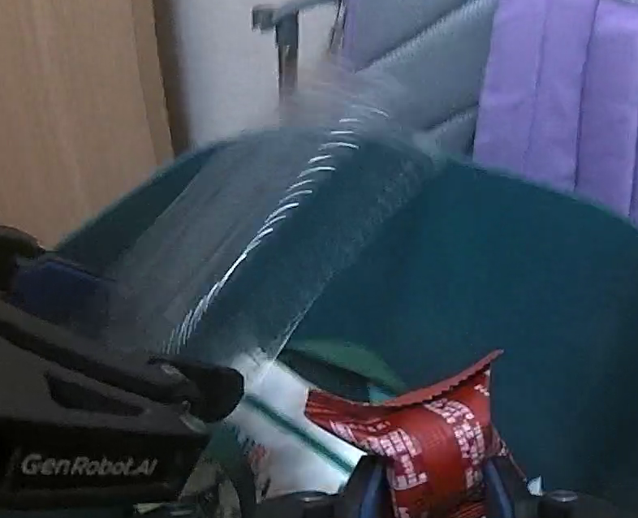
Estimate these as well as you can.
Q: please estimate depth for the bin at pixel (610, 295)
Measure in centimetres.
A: approximately 23 cm
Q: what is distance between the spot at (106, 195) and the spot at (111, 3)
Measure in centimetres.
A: approximately 25 cm
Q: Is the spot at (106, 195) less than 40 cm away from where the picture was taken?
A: nope
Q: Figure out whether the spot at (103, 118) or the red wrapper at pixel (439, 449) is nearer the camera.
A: the red wrapper at pixel (439, 449)
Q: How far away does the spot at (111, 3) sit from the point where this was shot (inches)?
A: approximately 23 in
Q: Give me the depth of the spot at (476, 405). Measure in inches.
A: approximately 5 in
